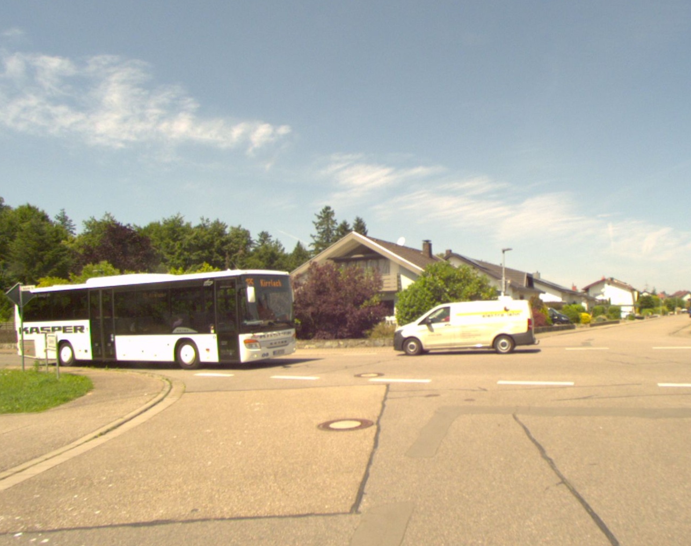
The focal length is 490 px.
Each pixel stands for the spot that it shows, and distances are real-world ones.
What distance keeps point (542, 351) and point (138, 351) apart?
14250 mm

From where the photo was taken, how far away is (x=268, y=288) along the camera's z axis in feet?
52.3

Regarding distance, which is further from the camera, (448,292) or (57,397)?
(448,292)

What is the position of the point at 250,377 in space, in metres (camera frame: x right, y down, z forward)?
(-2.56, 2.98, 14.03)

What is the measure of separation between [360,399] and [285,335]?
6.98 metres

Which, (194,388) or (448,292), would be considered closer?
(194,388)

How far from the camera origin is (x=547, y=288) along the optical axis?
2675 inches

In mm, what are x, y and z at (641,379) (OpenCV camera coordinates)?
(6434, 2275, 9673)

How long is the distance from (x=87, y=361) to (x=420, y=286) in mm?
19191

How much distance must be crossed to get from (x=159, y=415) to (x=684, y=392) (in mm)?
9508

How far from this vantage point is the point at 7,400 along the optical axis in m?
11.5

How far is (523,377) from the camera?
35.9ft

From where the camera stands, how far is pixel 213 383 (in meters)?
13.1

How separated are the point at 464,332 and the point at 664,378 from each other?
284 inches

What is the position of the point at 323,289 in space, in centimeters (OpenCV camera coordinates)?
(-90, 88, 2484)

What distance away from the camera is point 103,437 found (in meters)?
7.55

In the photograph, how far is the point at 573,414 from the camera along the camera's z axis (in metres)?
6.97

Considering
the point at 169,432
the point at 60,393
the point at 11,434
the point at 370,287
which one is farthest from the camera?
the point at 370,287

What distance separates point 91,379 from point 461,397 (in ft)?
39.1

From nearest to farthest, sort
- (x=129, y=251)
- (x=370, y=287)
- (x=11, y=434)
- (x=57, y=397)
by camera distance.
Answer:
1. (x=11, y=434)
2. (x=57, y=397)
3. (x=370, y=287)
4. (x=129, y=251)

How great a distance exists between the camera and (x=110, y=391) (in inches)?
502

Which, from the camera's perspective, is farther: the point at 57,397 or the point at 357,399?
the point at 57,397

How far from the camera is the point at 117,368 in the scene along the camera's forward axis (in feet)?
64.0
